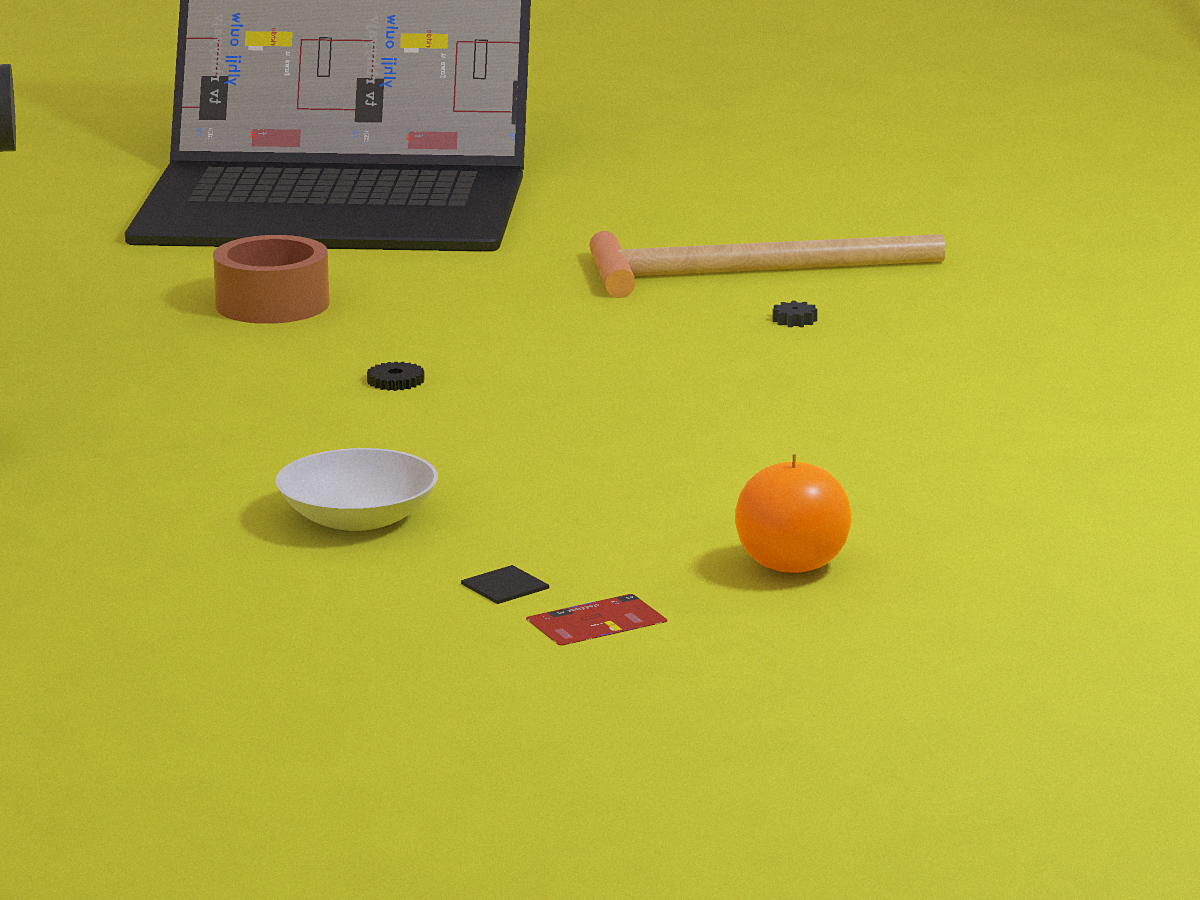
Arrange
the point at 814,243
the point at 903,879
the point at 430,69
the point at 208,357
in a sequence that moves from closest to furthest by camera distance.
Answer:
the point at 903,879 < the point at 208,357 < the point at 814,243 < the point at 430,69

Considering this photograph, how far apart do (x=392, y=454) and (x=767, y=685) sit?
44.5 centimetres

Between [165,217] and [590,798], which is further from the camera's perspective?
[165,217]

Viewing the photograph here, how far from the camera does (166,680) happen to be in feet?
7.945

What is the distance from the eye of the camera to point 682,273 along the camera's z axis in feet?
10.501

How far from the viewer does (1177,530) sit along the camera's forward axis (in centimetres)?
265.3

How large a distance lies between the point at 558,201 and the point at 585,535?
0.820 meters

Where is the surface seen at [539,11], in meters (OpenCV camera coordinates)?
(-0.069, -0.499, 4.082)

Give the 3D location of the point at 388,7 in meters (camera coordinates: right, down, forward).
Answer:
(-0.208, -0.435, 3.524)

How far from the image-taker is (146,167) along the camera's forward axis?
11.568 ft

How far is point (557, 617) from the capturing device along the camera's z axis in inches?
98.89

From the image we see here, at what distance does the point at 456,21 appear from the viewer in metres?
3.516

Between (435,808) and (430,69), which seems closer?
(435,808)

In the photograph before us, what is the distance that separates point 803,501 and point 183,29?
4.013 feet

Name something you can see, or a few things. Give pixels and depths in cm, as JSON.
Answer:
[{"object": "laptop", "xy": [344, 124], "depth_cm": 350.2}]

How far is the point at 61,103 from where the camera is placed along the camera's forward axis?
3741 millimetres

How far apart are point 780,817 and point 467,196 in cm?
127.2

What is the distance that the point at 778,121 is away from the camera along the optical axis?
366.1cm
